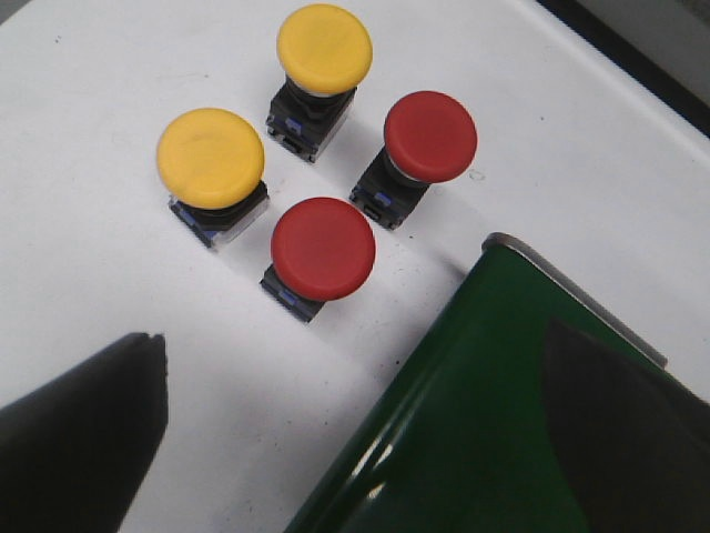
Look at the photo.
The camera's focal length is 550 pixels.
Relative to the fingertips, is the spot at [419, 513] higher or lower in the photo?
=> lower
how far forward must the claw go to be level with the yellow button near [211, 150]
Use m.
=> 0.102 meters
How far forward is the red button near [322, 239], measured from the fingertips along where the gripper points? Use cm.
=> 8.9 centimeters
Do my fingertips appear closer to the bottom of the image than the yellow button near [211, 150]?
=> yes
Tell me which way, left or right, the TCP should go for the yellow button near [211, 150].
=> left
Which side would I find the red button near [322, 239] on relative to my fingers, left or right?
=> left
